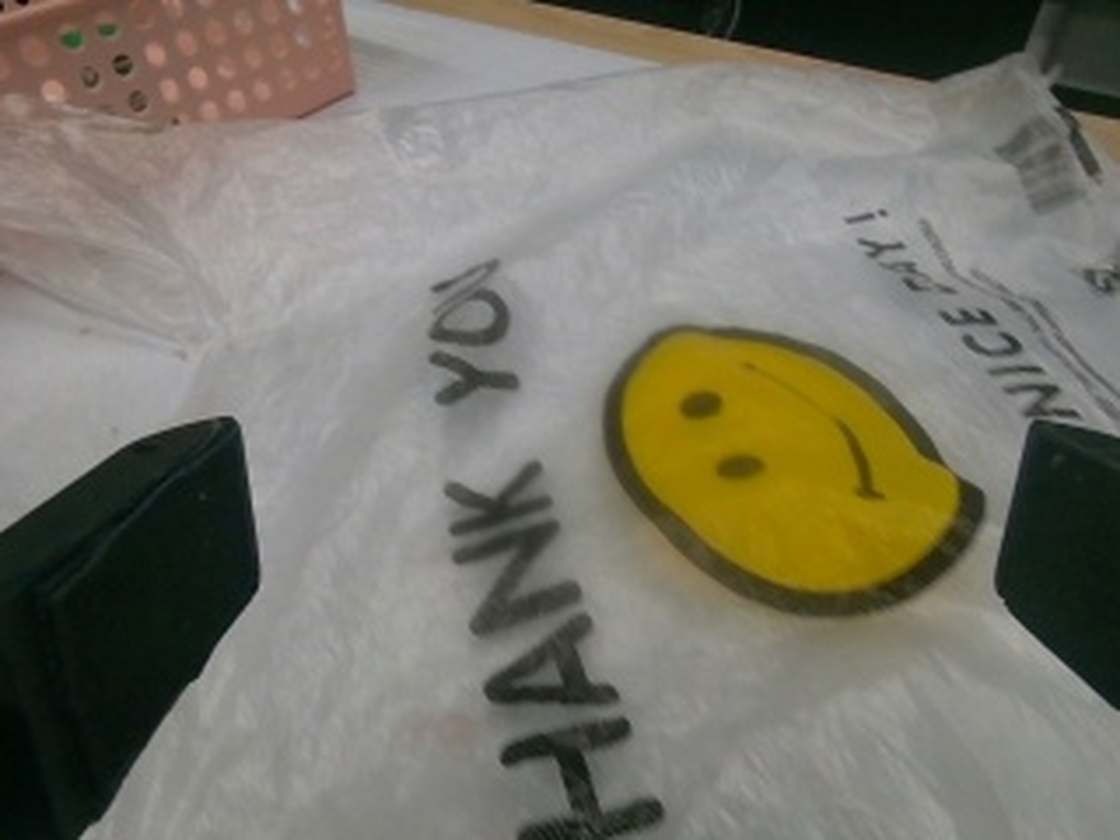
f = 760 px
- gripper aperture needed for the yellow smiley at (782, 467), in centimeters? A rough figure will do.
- Something like 11 cm.
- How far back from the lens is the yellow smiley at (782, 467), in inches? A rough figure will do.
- 8 in.
